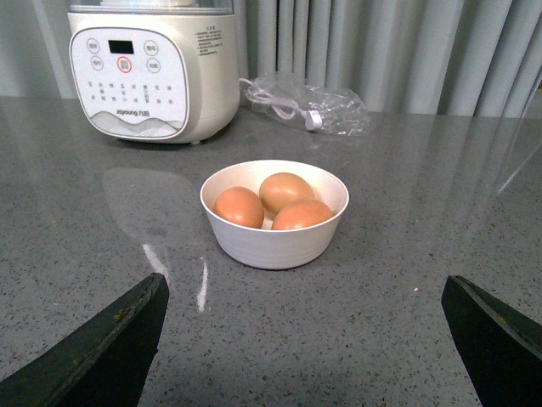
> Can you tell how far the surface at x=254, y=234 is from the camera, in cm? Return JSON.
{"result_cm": 22.8}
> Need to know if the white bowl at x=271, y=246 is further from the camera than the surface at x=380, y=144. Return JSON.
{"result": false}
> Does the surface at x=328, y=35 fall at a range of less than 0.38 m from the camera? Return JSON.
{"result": false}
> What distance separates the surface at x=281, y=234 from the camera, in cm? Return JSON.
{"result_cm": 22.6}
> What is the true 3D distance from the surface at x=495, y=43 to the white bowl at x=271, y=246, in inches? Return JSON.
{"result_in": 24.4}
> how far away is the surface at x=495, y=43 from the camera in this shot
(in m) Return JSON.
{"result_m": 0.595}
